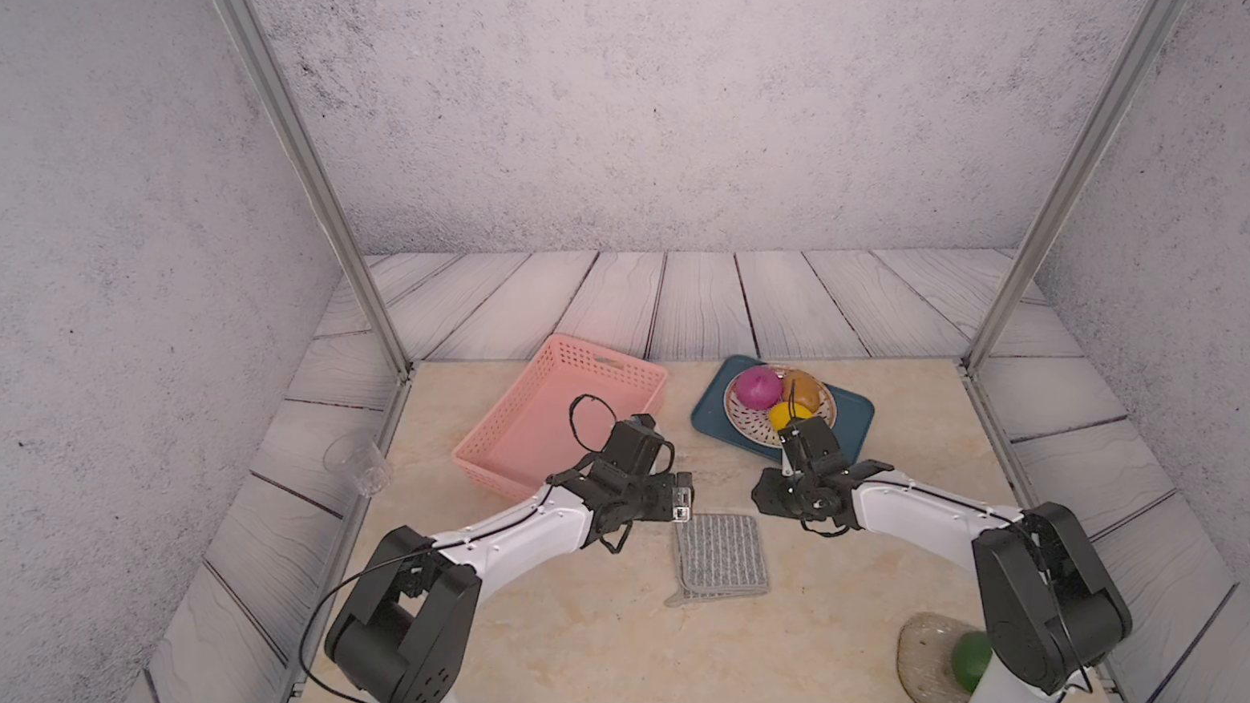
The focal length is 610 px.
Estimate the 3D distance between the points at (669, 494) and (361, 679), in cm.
43.2
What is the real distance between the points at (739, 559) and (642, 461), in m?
0.304
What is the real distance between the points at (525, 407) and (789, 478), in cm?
53.6
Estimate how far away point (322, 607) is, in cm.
46.9
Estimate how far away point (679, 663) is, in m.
0.854
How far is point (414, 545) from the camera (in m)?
0.491
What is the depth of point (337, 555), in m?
1.017
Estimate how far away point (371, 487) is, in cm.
104.5
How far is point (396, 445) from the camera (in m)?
1.117
